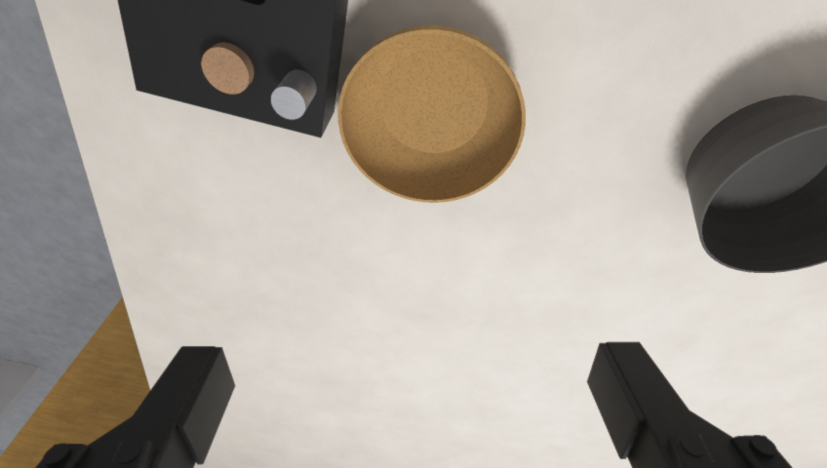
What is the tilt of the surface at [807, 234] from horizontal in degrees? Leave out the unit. 78
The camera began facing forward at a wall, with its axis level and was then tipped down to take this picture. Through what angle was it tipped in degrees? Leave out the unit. 48
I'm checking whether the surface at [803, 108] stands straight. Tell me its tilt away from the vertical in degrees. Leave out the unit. 12
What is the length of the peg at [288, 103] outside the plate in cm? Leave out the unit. 2
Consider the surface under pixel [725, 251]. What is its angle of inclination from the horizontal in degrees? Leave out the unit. 78
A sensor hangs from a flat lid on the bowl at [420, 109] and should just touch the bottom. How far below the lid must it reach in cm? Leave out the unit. 3
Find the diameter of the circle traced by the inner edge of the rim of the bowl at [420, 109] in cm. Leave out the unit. 10
